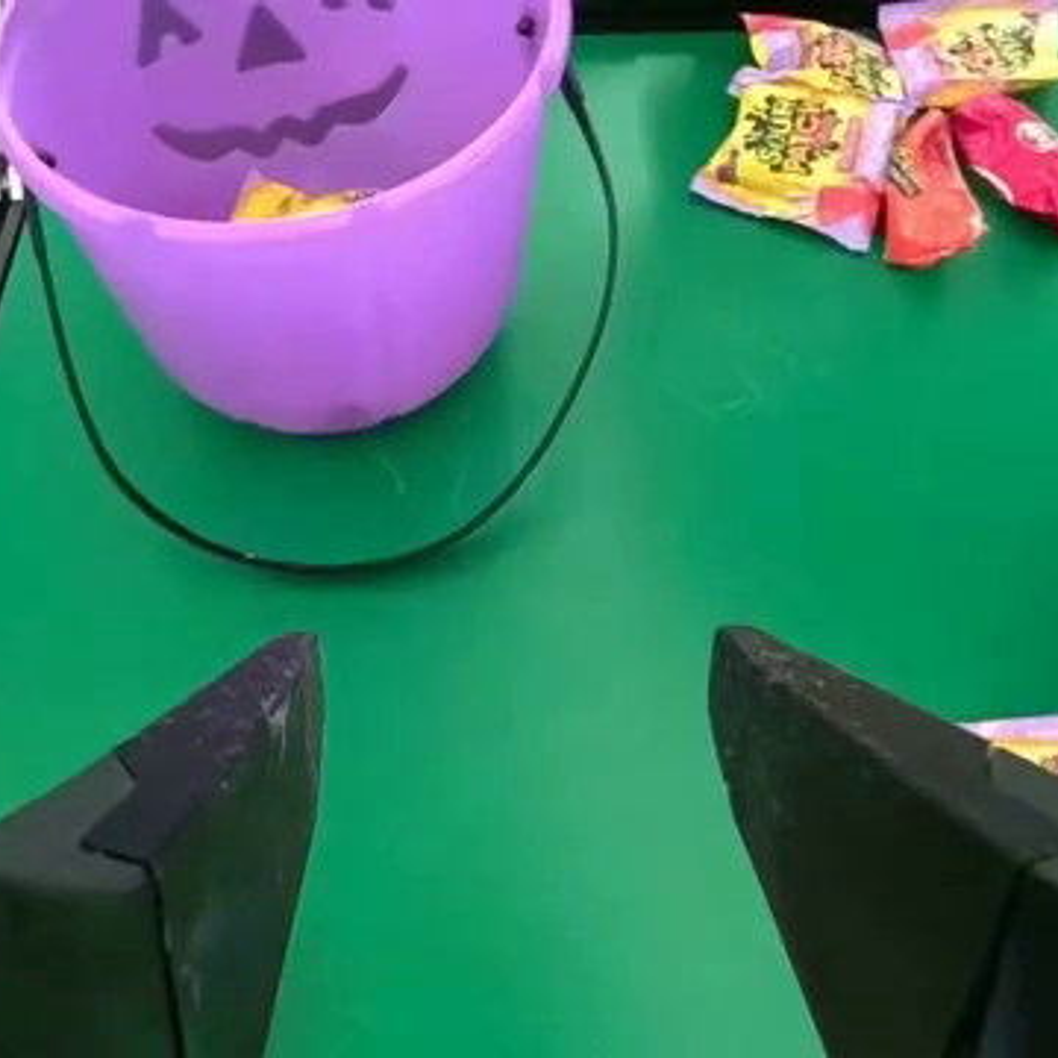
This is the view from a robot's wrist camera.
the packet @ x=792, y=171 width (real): 7 centimetres.
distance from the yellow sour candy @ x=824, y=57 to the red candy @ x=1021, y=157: 9 centimetres.
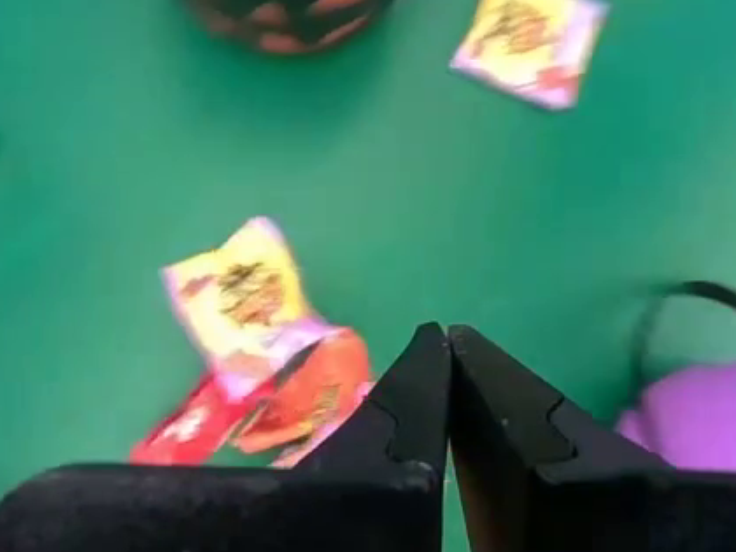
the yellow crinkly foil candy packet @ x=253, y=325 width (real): 7 centimetres.
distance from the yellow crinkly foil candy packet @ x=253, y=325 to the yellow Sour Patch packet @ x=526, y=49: 25 centimetres.
